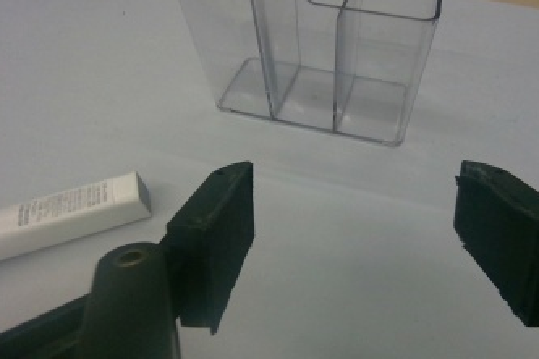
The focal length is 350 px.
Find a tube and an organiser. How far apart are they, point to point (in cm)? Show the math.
Tube: pixel (57, 214), depth ≈ 16.6 cm
Organiser: pixel (329, 50), depth ≈ 17.5 cm
Gap in the image plane ≈ 15.2 cm
Depth gap = 17.5 − 16.6 = 0.9 cm
Straight-line distance = √(gap in the image plane² + depth gap²) = √(15.2² + 0.9²) = 15.2 cm
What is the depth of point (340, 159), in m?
0.214
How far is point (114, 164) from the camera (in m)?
0.212
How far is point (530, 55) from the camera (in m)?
0.274
